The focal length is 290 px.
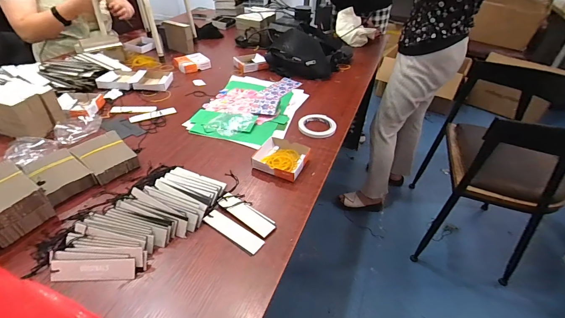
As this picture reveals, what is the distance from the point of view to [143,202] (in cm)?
55.6

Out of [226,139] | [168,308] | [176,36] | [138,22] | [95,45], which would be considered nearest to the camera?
[168,308]

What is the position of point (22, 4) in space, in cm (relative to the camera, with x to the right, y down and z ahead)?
(-107.1, -63.5, 120.3)

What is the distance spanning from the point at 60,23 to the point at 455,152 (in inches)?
69.34

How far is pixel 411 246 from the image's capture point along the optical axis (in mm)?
1431

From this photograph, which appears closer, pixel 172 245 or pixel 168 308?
pixel 168 308

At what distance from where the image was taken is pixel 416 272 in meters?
1.335

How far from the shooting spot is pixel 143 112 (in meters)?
0.869

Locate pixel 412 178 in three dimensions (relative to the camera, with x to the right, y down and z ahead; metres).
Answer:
(0.791, 0.118, 1.775)

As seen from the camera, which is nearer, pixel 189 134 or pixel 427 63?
pixel 189 134

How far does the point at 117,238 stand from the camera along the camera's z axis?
0.496 metres

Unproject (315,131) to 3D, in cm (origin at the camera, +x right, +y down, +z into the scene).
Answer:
(9.3, -7.8, 82.9)

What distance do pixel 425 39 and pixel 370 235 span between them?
921 millimetres

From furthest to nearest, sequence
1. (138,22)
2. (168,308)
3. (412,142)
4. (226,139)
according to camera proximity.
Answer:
1. (412,142)
2. (138,22)
3. (226,139)
4. (168,308)

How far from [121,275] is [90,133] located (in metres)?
0.456

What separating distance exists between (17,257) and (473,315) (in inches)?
57.10

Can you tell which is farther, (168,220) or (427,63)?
(427,63)

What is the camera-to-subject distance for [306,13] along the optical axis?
4.704 ft

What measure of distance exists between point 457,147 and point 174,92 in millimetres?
1143

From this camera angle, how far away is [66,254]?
47.1cm

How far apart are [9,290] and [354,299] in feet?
3.809

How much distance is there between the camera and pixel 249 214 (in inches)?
22.67

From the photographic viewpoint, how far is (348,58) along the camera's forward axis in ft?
4.092
